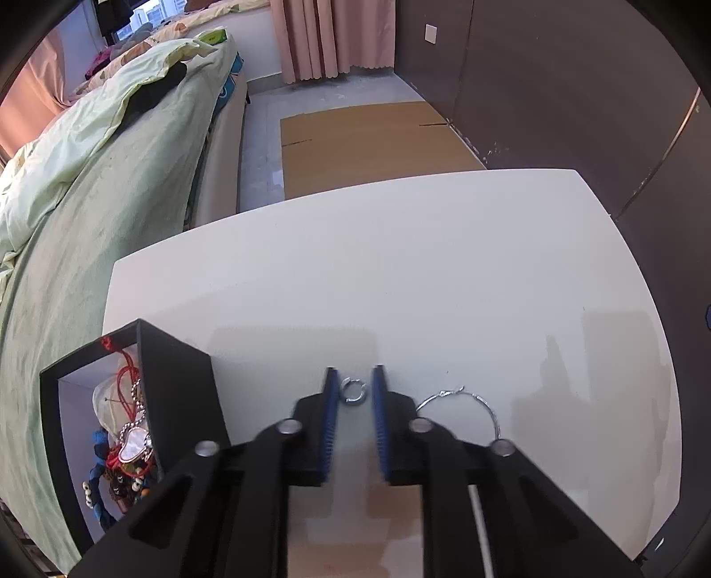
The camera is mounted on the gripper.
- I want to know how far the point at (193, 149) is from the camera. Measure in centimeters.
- 37 centimeters.
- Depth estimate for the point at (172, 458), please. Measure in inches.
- 3 inches.
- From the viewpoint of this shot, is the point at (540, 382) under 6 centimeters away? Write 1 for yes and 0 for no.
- 0
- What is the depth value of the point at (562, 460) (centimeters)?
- 10 centimeters.
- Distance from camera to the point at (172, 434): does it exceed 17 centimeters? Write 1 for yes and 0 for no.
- 0
